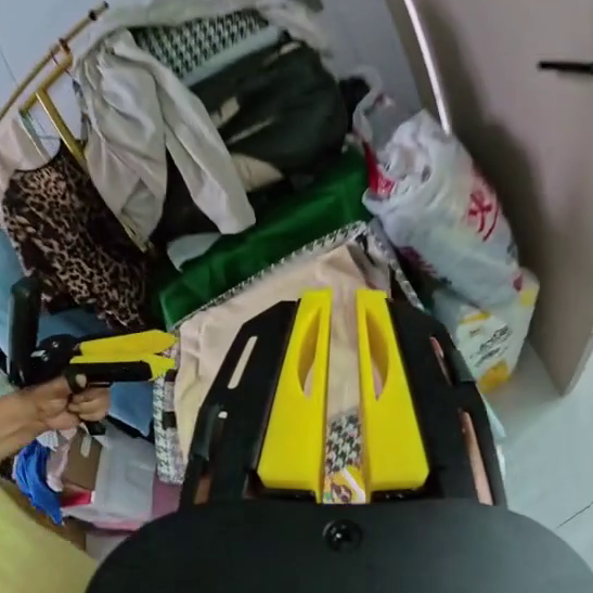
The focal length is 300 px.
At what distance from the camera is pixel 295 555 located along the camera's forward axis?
41 millimetres

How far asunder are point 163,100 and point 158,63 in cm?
8.8

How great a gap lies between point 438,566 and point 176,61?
835 millimetres

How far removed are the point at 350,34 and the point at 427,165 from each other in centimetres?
71.2

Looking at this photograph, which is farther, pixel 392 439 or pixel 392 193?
pixel 392 193

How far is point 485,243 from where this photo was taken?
0.599 metres

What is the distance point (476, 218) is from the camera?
0.578m

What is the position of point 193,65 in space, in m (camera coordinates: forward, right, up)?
(0.566, -0.257, 0.521)

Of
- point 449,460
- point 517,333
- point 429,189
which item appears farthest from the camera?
point 517,333

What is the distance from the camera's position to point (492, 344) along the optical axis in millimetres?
714

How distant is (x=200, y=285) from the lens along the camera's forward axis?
0.738 metres

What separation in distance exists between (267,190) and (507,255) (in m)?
0.610

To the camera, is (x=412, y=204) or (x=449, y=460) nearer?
(x=449, y=460)

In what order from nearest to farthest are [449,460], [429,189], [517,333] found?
[449,460] → [429,189] → [517,333]

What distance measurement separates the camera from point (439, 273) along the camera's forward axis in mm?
655

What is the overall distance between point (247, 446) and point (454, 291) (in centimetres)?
73.1

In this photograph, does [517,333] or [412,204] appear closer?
[412,204]

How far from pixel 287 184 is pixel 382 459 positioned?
701 mm

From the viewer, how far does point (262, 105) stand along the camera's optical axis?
601 mm

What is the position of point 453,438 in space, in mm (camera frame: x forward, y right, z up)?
(60, 36, -34)

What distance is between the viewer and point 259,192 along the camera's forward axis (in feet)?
2.277

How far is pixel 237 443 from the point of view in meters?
0.068

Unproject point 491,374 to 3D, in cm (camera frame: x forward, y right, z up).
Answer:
(78.4, 59.6, -24.3)
